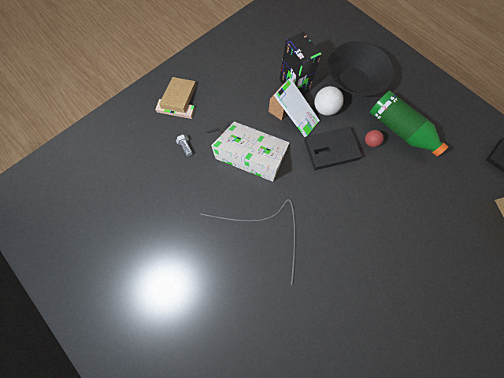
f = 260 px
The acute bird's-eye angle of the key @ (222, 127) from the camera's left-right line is 17°.
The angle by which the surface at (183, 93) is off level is 10°.
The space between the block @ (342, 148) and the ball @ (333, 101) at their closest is 3.9 centimetres.
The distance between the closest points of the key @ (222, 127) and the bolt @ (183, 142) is 4.6 centimetres.
